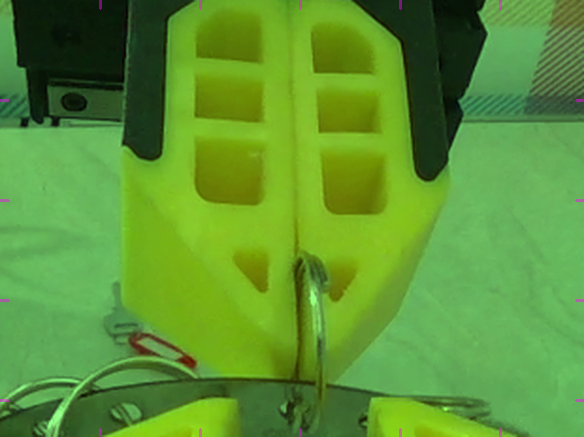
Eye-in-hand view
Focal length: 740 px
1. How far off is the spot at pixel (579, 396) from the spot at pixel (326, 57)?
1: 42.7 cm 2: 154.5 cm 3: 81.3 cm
1
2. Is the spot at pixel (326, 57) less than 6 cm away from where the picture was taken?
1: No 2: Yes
1
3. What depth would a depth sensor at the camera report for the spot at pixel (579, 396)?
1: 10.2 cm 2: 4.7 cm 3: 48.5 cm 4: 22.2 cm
3
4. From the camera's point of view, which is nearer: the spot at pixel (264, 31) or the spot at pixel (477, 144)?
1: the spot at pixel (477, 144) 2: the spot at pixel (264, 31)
2
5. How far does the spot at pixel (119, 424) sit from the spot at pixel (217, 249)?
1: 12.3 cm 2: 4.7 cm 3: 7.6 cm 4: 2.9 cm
4
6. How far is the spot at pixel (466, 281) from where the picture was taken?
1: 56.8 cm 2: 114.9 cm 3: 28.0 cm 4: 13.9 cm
1
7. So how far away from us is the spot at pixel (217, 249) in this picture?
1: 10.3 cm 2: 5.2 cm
1
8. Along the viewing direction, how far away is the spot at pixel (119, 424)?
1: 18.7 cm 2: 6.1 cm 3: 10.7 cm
3
